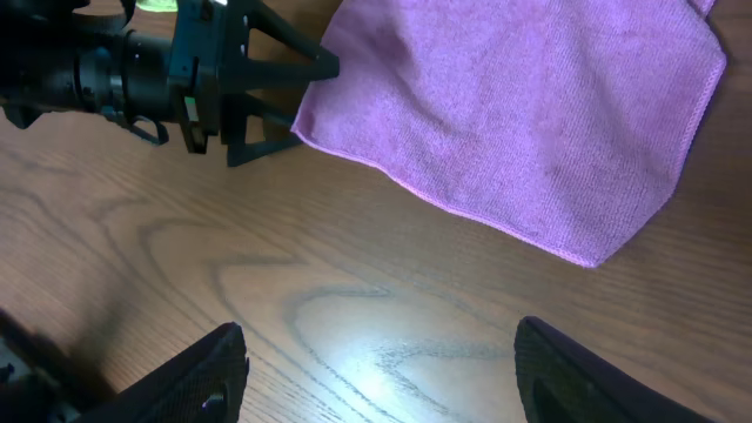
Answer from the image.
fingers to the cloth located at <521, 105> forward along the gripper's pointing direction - 21 centimetres
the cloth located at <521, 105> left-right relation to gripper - right
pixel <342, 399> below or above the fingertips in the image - below
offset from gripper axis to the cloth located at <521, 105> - right 10 centimetres / up 3 centimetres
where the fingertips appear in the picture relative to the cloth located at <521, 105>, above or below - below
